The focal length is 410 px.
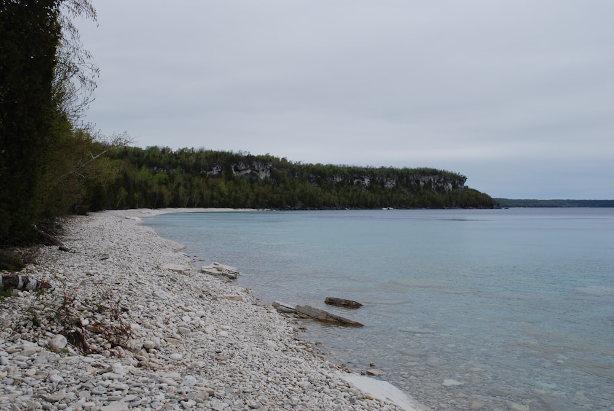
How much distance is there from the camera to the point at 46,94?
39.0 feet

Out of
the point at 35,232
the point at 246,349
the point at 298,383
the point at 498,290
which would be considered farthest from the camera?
the point at 498,290

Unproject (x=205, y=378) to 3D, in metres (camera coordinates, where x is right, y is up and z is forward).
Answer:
(-1.57, -2.67, 6.40)

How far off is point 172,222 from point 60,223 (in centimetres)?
4389

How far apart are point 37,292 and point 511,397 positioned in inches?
375

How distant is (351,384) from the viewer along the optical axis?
767 cm

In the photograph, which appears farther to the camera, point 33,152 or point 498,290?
point 498,290

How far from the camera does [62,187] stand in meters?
20.9

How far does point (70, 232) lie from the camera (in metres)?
24.1

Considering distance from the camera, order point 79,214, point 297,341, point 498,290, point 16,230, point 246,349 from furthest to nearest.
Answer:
1. point 79,214
2. point 498,290
3. point 16,230
4. point 297,341
5. point 246,349

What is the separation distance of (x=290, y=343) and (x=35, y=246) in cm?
1033

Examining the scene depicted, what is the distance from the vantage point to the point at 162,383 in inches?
224

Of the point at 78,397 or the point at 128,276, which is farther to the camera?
the point at 128,276

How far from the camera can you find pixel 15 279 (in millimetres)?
8375

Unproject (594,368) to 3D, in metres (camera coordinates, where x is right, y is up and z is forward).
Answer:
(6.60, -3.75, 9.54)

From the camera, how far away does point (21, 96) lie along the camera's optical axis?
1107 cm

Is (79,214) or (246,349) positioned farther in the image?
(79,214)

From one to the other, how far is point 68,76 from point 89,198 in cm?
3877

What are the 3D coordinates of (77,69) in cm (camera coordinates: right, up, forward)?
(-684, 404, 1235)

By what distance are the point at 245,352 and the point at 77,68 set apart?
10.2 meters

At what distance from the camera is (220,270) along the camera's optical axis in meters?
19.5

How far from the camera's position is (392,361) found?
950 cm

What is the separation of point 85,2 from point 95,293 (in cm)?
770
